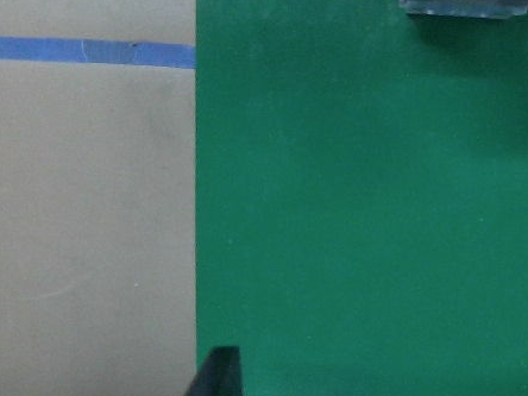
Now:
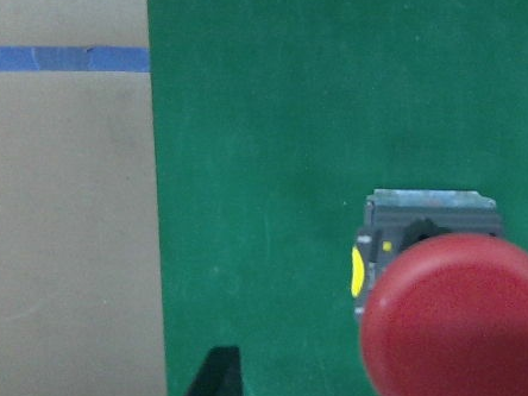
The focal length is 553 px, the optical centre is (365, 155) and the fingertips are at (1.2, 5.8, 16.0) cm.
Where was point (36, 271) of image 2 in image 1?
[72, 252]
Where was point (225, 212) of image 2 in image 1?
[258, 200]
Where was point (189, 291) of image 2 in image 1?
[221, 275]
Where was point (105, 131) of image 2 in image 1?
[145, 122]
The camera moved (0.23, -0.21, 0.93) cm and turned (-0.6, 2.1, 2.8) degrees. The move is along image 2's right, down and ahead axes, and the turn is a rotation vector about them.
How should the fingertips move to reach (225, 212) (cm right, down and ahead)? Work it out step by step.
In image 1: (258, 200)
Lens distortion: small
Corrected for the turn = (258, 200) rotated by (0.6, -2.1, -2.8) degrees = (239, 200)
Parallax in x = 239 - 225 = 14 px
Pixels from centre = 239 - 365 = -126 px
Depth = (focal length * move right - pixels from centre * move ahead) / parallax = (553 * 0.23 - (-126) * 0.93) / 14 = (127.19 - (-117.18)) / 14 = 244.37 / 14 = 17.5 cm
Right of the camera = (x - centre x) * depth / focal length = (225 - 365) * 17.5 / 553 = -4.4 cm
Down from the camera = (y - centre y) * depth / focal length = (212 - 155) * 17.5 / 553 = 1.8 cm
Offset = (right, down, depth) - fingertips = (-4.4, 1.8, 17.5) - (1.2, 5.8, 16.0) = (-5.6, -4.0, 1.5) cm
Would the fingertips close on that exact spot? no
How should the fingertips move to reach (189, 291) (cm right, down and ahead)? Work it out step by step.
In image 1: (221, 275)
Lens distortion: small
Corrected for the turn = (221, 275) rotated by (0.6, -2.1, -2.8) degrees = (205, 278)
Parallax in x = 205 - 189 = 16 px
Pixels from centre = 205 - 365 = -160 px
Depth = (focal length * move right - pixels from centre * move ahead) / parallax = (553 * 0.23 - (-160) * 0.93) / 16 = (127.19 - (-148.8)) / 16 = 275.99 / 16 = 17.2 cm
Right of the camera = (x - centre x) * depth / focal length = (189 - 365) * 17.2 / 553 = -5.5 cm
Down from the camera = (y - centre y) * depth / focal length = (291 - 155) * 17.2 / 553 = 4.2 cm
Offset = (right, down, depth) - fingertips = (-5.5, 4.2, 17.2) - (1.2, 5.8, 16.0) = (-6.7, -1.6, 1.2) cm
Would the fingertips close on that exact spot? no
